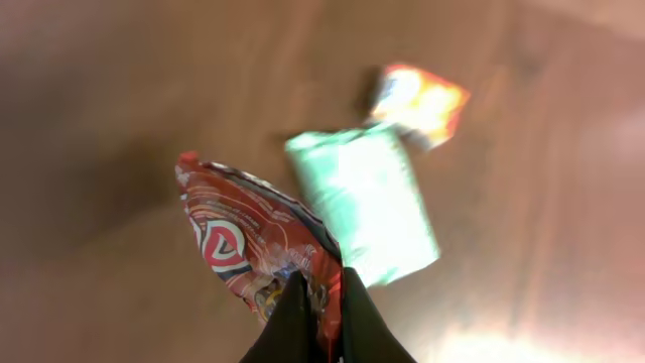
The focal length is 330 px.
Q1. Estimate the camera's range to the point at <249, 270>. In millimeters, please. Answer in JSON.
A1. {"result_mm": 111}

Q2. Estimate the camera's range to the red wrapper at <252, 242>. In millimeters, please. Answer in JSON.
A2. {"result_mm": 109}

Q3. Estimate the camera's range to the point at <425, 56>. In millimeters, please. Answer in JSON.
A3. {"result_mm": 334}

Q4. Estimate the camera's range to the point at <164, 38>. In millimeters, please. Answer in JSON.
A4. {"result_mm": 306}

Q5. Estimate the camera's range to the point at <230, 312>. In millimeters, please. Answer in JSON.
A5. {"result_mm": 249}

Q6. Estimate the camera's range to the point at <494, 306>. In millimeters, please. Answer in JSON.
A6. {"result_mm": 275}

